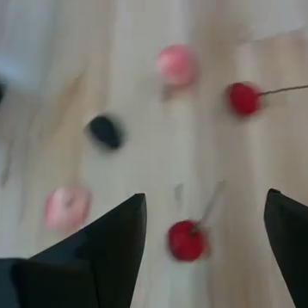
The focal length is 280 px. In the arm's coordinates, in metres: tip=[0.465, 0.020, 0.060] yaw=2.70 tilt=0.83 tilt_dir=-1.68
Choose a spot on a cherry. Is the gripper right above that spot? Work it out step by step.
Cherry: pixel (186, 239)
Where the gripper would land: (233, 231)
Error right in the image ~ -0.025 m
Error up in the image ~ -0.005 m
Image right, in the arm's axes = (cos(yaw), sin(yaw)) = (cos(2.70), sin(2.70)) = (-0.904, 0.427)
Image up, in the arm's axes = (-sin(yaw), cos(yaw)) = (-0.427, -0.904)
Move = error right * image right + error up * image up = -0.025 * (-0.904, 0.427) + (-0.005) * (-0.427, -0.904) = (0.025, -0.006) m
New position = tip + move = (0.465, 0.020) + (0.025, -0.006) = (0.490, 0.014) m
Distance to move = sqrt(0.025**2 + (-0.006)**2) = 0.026 m
Lined up (within 0.02 m)? 0.026 >= 0.02, so no
